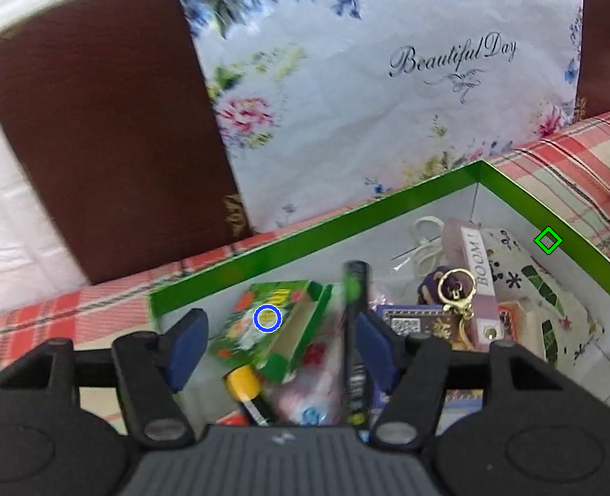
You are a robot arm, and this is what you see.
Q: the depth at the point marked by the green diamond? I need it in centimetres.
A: around 24.9 centimetres
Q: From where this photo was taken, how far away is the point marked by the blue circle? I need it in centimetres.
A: around 21.7 centimetres
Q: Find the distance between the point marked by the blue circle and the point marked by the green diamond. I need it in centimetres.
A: around 20.8 centimetres
